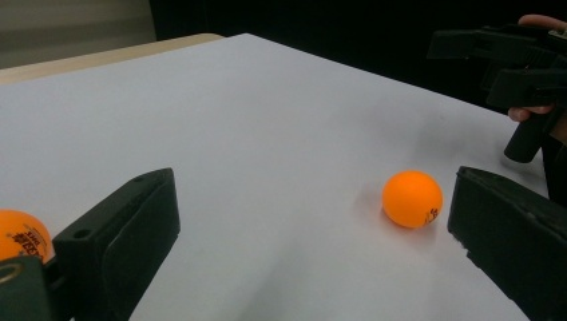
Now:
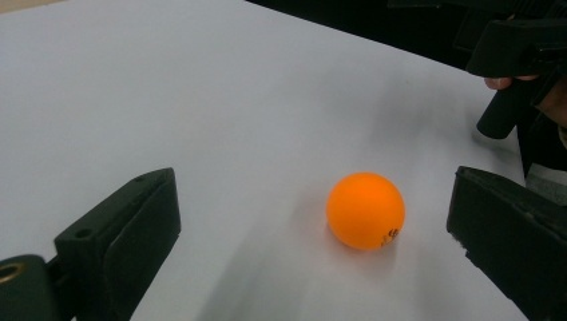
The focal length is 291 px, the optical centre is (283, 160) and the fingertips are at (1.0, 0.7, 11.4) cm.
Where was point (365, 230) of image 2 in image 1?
[412, 210]
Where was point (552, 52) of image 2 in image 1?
[547, 90]
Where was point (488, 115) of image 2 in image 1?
[513, 142]
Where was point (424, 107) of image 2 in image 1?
[457, 137]
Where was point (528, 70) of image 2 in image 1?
[531, 102]
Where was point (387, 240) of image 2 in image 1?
[429, 216]
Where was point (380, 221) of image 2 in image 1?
[423, 203]
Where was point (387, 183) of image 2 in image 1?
[428, 178]
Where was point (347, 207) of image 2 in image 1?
[399, 191]
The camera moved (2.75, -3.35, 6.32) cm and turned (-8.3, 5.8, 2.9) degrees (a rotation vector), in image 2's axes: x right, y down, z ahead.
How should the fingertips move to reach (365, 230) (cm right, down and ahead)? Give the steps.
In image 1: (412, 210)
Lens distortion: small
Corrected for the turn = (412, 210) rotated by (8.3, -5.8, -2.9) degrees = (378, 161)
Disparity in y = 161 - 230 = -69 px
Pixels from centre = 161 - 160 = 1 px
Depth = (focal length × move down - pixels from centre × move ahead) / disparity = (291 × (-3.35) - 1 × 6.32) / (-69) = (-974.85 - 6.32) / (-69) = -981.17 / (-69) = 14.2 cm
Right of the camera = (x - centre x) × depth / focal length = (365 - 283) × 14.2 / 291 = 4.0 cm
Down from the camera = (y - centre y) × depth / focal length = (230 - 160) × 14.2 / 291 = 3.4 cm
Offset = (right, down, depth) - fingertips = (4.0, 3.4, 14.2) - (1.0, 0.7, 11.4) = (3.0, 2.7, 2.8) cm
Between the fingers? no
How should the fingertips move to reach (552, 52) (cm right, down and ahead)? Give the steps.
In image 1: (547, 90)
Lens distortion: small
Corrected for the turn = (547, 90) rotated by (8.3, -5.8, -2.9) degrees = (504, 39)
Disparity in x = 504 - 552 = -48 px
Pixels from centre = 504 - 283 = 221 px
Depth = (focal length × move right - pixels from centre × move ahead) / disparity = (291 × 2.75 - 221 × 6.32) / (-48) = (800.25 - 1396.72) / (-48) = -596.47 / (-48) = 12.4 cm
Right of the camera ≈ 11.6 cm
Down from the camera ≈ -4.7 cm
Offset = (right, down, depth) - fingertips = (11.6, -4.7, 12.4) - (1.0, 0.7, 11.4) = (10.6, -5.4, 1.0) cm
Between the fingers? no
